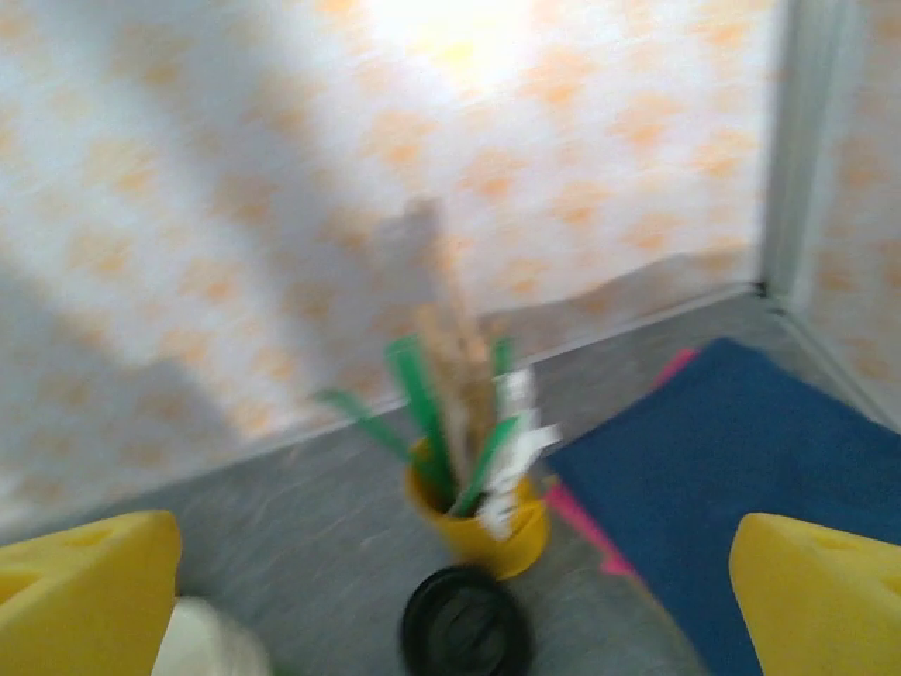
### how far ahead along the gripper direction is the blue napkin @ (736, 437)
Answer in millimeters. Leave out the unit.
281

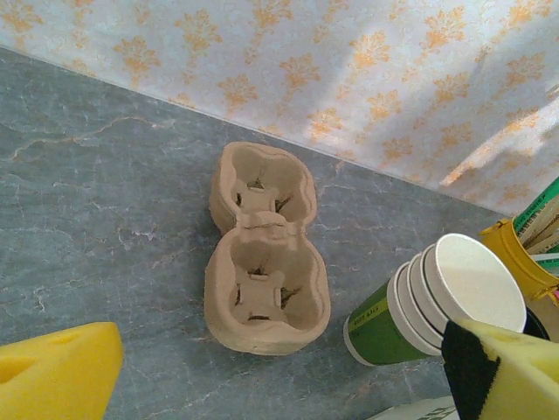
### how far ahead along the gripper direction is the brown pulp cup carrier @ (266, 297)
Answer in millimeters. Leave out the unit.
192

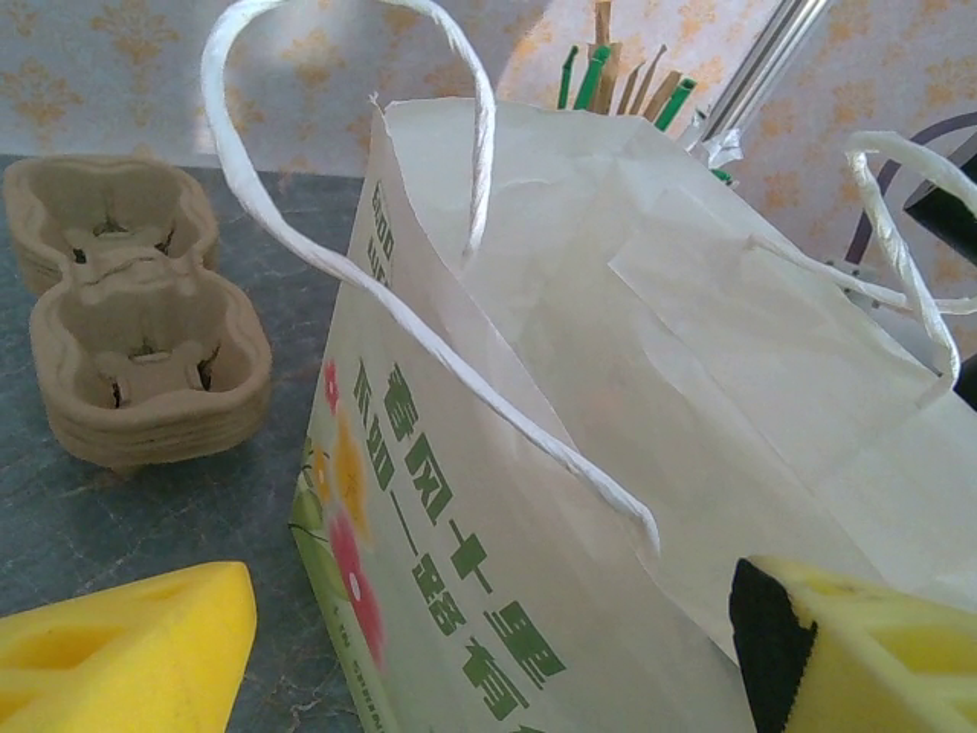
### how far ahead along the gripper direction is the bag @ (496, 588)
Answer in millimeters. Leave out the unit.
35

